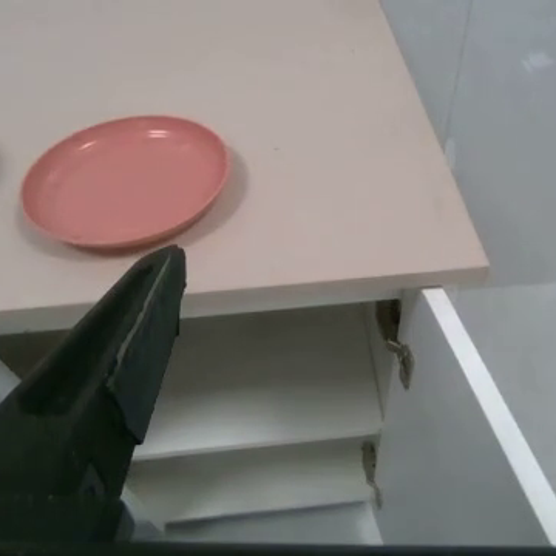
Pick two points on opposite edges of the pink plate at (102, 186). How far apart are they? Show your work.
True span ~ 16.9 cm
Endpoints: (22, 203), (228, 162)
Span in the image = sqrt((228 - 22)**2 + (203 - 162)**2) = 210 px
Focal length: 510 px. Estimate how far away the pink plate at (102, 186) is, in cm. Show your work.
Depth = focal length * true span / span in the image = 510 * 16.9 / 210 = 41.0 cm
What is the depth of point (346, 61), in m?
0.631
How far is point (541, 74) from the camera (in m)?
0.969
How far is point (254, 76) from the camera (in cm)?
59.8
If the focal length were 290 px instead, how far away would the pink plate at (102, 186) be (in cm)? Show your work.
Depth = focal length * true span / span in the image = 290 * 16.9 / 210 = 23.3 cm
